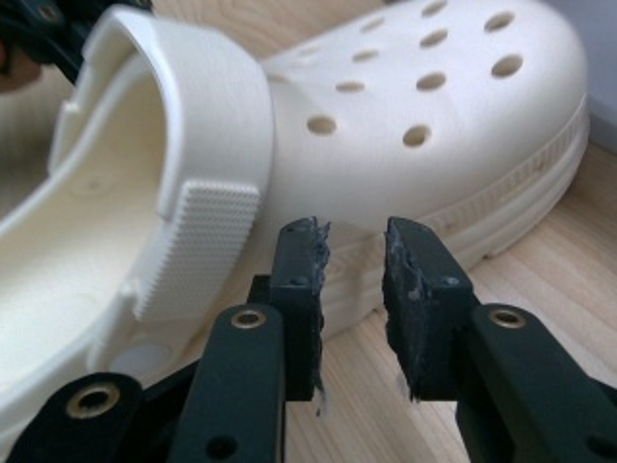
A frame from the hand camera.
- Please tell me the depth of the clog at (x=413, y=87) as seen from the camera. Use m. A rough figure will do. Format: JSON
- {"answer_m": 0.13}
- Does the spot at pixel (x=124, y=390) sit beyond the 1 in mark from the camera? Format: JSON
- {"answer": true}
